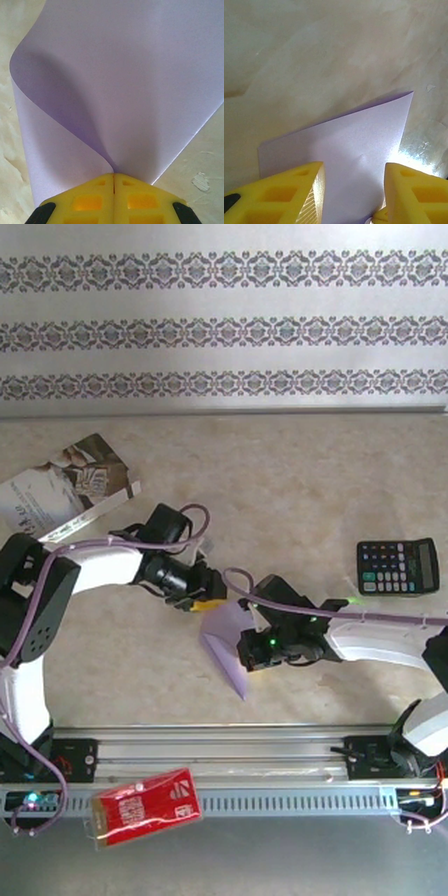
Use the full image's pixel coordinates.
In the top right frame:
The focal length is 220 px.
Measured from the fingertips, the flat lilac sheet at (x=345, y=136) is 2cm away.
